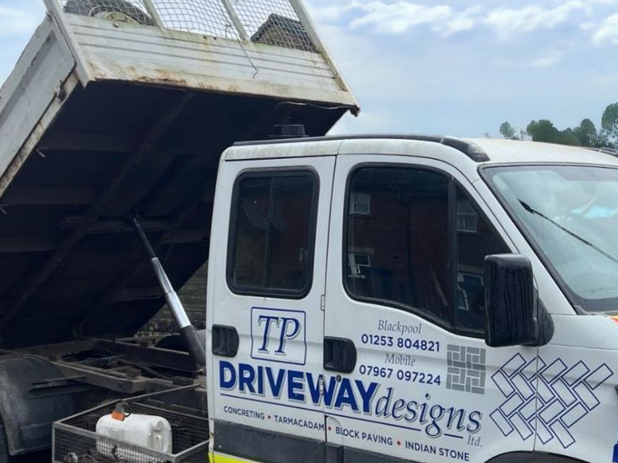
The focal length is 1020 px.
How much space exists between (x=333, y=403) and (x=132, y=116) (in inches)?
99.6

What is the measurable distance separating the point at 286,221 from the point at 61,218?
245cm

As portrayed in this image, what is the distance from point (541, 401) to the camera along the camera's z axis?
166 inches

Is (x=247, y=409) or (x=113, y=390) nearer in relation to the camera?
(x=247, y=409)

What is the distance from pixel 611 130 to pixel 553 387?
36.0 ft

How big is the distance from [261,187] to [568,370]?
2.09 metres

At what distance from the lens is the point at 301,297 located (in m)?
5.20

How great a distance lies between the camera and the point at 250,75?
6721 mm

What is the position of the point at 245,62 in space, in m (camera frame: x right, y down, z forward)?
(-0.42, -1.11, 6.77)

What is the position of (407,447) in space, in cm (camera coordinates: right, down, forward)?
(46, 101, 474)

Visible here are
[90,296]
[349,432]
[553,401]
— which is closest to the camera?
[553,401]

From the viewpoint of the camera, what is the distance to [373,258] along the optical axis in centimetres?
493

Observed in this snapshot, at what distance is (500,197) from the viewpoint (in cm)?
453

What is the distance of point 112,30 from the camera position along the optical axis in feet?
20.1

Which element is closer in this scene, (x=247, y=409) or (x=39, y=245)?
(x=247, y=409)

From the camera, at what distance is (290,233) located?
534 centimetres

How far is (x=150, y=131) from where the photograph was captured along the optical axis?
6.69 meters

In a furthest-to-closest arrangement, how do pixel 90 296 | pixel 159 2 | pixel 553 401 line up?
pixel 90 296 → pixel 159 2 → pixel 553 401

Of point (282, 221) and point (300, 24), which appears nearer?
point (282, 221)

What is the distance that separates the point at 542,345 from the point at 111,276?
4.65 metres

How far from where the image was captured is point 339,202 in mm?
5113

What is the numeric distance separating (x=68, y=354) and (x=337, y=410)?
366 centimetres

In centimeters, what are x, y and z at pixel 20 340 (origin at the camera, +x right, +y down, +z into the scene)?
(-232, 88, 830)
